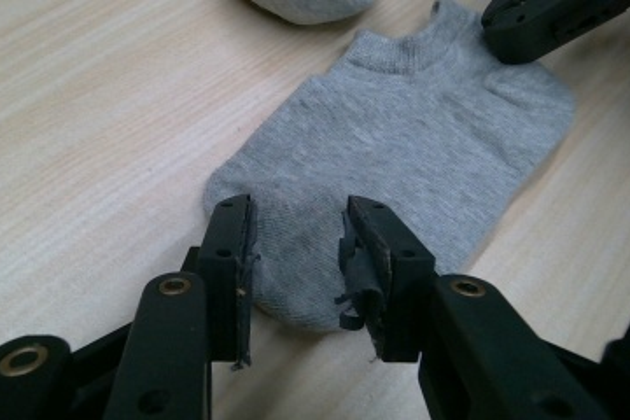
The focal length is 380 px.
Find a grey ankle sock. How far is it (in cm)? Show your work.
Pixel: (424, 128)
Edge pixels: (302, 86), (470, 254)
Span in pixels = √((470 - 302)² + (254 - 86)²) = 238 px
Real span ≈ 8.0 cm
Depth = focal length · real span / span in pixels = 380 · 8.0 / 238 = 12.8 cm
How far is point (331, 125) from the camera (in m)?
0.135
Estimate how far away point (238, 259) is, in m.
0.072
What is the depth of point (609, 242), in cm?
13.1
